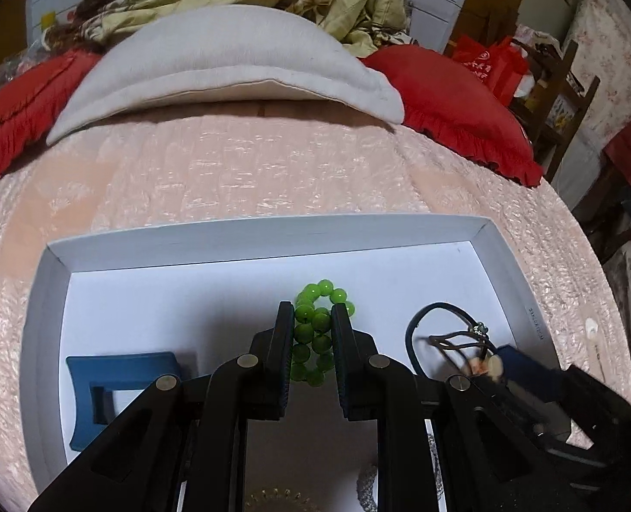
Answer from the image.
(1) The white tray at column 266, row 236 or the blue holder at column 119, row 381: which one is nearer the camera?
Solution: The blue holder
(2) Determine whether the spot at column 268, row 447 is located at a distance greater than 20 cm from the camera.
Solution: No
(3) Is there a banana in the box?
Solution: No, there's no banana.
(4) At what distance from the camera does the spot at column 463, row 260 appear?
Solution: 20.2 cm
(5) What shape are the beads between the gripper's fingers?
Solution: The beads are round, like little balls.
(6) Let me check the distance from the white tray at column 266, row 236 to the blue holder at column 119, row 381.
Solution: 11.0 cm
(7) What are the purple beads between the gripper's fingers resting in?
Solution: The beads are green, and they're in a white box.
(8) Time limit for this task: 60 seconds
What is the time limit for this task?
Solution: The time limit is 60 seconds.
